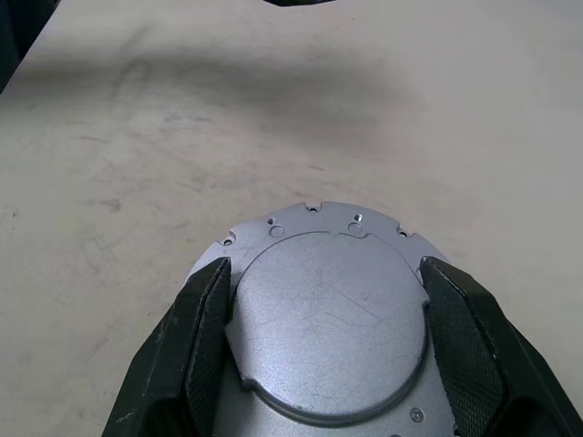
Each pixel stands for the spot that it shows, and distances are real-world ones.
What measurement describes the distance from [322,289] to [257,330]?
0.021 metres

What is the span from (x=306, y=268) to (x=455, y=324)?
1.63 inches

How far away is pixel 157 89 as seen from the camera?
0.219 meters

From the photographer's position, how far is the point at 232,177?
17.0 centimetres

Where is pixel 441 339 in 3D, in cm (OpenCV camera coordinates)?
(3.8, 3.0, 8.7)

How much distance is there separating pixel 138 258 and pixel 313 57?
0.613 feet

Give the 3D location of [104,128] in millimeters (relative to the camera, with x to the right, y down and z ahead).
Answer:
(-99, -48, 193)

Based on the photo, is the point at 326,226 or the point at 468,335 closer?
the point at 468,335

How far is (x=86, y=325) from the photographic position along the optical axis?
0.118 meters

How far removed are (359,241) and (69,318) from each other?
99 mm

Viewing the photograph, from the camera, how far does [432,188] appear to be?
166mm

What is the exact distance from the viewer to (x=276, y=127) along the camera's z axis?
19.7 cm

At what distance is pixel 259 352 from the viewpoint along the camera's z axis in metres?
0.088

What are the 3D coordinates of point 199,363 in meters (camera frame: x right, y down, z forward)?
(-0.017, 0.028, 0.070)

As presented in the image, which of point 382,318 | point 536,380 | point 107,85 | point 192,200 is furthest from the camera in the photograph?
point 107,85

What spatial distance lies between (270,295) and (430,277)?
1.73 inches

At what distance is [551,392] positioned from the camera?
6.1cm

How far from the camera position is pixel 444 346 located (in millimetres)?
84

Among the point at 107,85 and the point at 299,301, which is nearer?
the point at 299,301

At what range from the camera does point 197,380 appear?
0.068 meters

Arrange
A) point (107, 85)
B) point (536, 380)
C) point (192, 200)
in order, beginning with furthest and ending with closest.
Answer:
point (107, 85)
point (192, 200)
point (536, 380)

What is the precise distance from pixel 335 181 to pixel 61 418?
0.133 m

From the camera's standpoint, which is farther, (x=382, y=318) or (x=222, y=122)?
(x=222, y=122)
